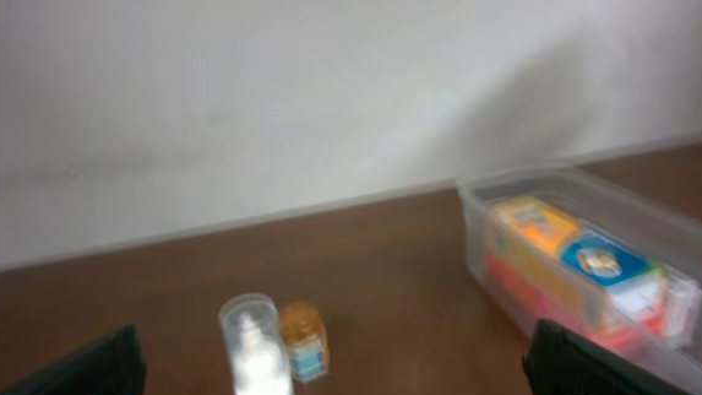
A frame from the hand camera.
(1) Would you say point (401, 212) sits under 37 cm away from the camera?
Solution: no
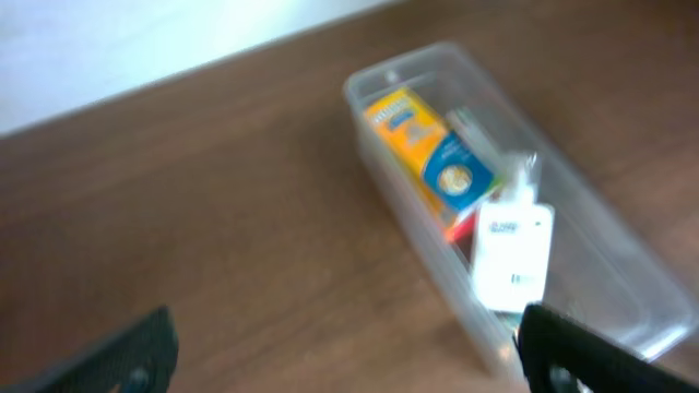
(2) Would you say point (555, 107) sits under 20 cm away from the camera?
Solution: no
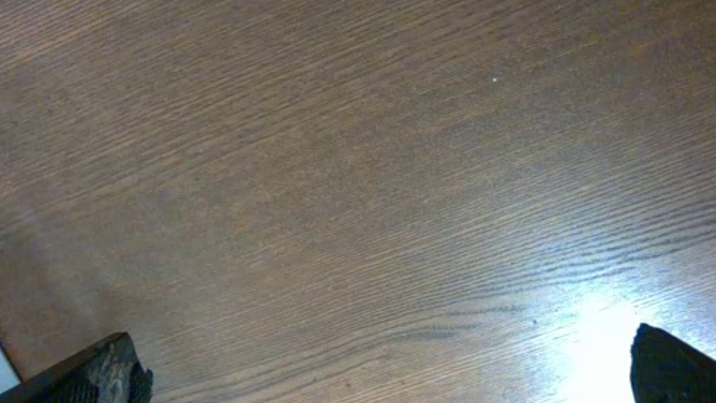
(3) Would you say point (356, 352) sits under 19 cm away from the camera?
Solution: no
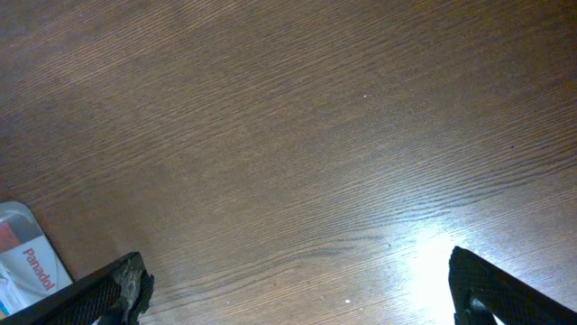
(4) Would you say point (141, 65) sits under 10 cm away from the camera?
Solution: no
